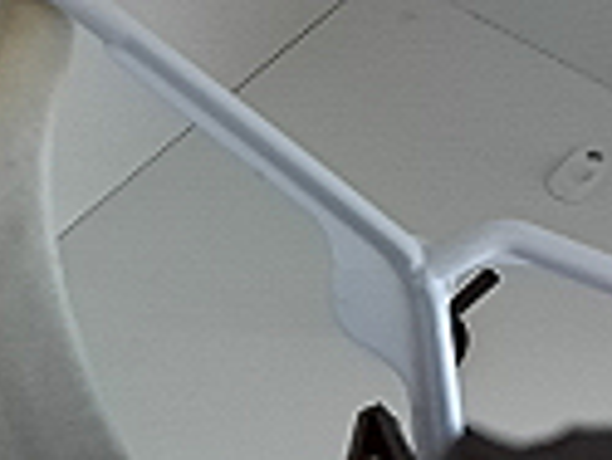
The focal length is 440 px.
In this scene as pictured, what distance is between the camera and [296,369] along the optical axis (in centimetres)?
26.5

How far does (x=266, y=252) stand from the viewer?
29.5 centimetres

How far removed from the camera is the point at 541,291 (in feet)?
0.860

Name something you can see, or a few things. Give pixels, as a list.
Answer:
- hanger [428, 320]

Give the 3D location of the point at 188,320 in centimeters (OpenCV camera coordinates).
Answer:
(-7.6, 5.9, 28.4)

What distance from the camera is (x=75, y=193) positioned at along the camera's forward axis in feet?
1.047

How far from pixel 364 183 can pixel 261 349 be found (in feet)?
0.428

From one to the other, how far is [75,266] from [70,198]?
0.051 m

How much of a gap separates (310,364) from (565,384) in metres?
0.146

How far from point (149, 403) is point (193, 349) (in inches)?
1.60

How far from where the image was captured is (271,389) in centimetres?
26.2

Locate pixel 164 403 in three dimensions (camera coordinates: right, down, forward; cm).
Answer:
(-8.7, 10.6, 26.7)

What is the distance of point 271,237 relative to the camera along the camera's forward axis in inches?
11.74

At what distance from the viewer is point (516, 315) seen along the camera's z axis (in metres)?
0.259

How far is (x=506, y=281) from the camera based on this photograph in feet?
0.878
